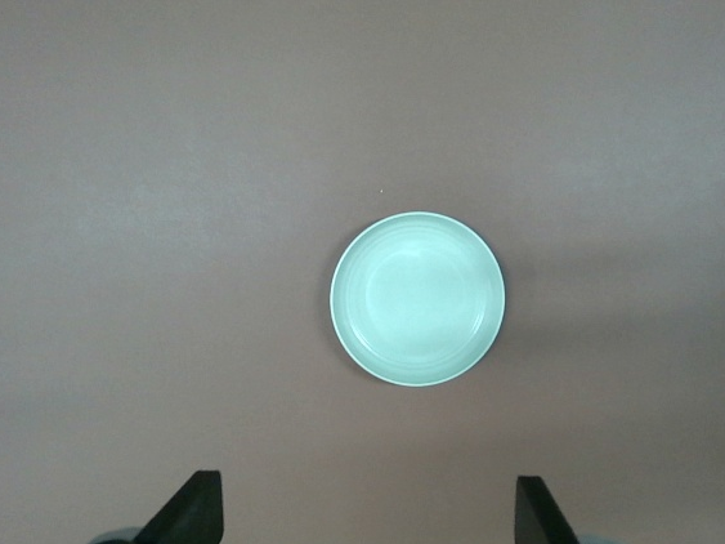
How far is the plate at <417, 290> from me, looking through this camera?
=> 53 centimeters
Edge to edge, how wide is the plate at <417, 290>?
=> 18 centimeters
